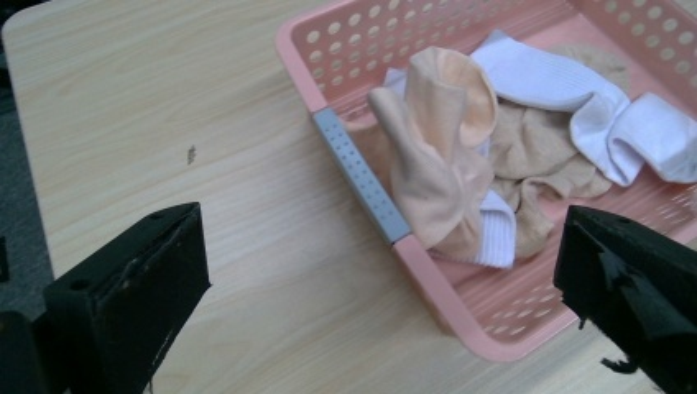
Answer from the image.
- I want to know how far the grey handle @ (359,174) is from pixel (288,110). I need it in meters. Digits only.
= 0.138
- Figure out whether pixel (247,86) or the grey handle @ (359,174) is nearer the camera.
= grey handle @ (359,174)
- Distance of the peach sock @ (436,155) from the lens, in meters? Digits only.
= 0.191
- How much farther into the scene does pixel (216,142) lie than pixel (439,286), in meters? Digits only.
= 0.121
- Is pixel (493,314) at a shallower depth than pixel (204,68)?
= Yes.
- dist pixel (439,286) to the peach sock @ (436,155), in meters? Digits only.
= 0.072
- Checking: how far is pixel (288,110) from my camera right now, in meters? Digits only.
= 0.286
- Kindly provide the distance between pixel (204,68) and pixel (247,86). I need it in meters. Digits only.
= 0.043
